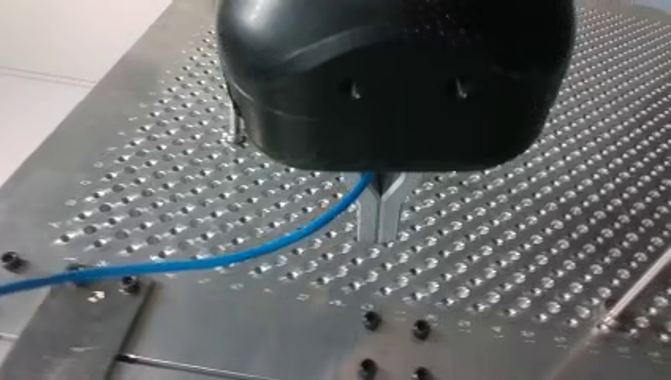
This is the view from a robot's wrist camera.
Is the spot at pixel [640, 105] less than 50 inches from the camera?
yes

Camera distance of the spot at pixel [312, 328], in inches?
10.9 inches

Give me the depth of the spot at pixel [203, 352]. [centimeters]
25.7 centimeters

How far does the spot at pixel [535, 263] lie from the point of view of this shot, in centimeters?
34.0 centimeters

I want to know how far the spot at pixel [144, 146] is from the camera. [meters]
0.372 meters

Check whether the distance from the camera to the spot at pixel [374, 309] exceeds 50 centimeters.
no

